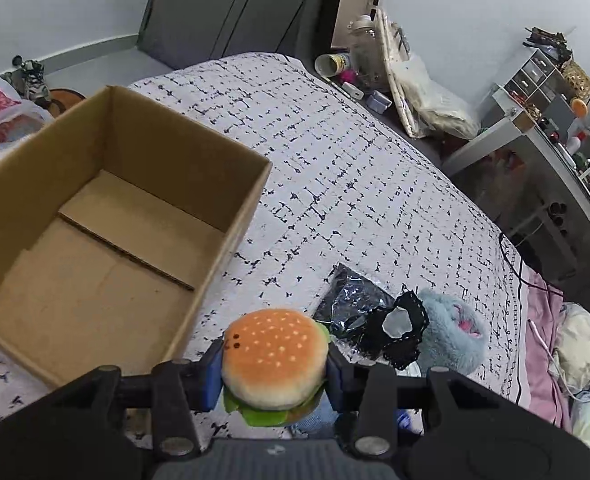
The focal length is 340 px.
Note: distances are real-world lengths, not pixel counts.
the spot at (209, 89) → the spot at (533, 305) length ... 70.3 centimeters
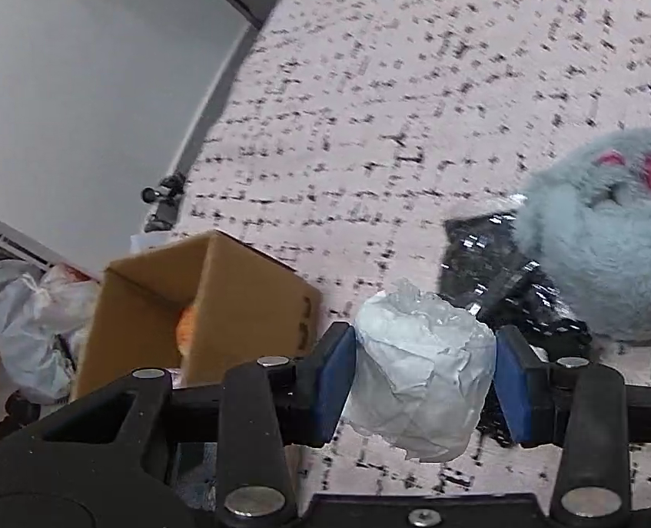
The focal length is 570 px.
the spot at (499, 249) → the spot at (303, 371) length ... 20.6 centimeters
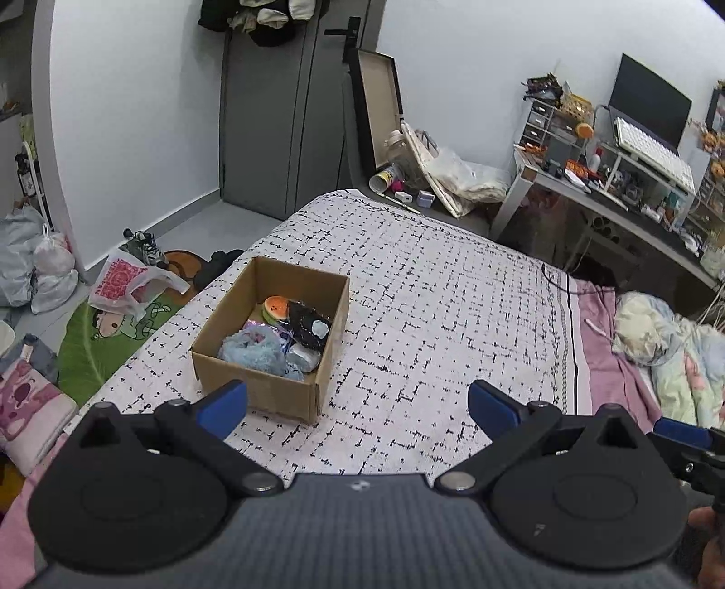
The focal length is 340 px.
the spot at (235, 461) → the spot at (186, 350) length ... 45.1 centimeters
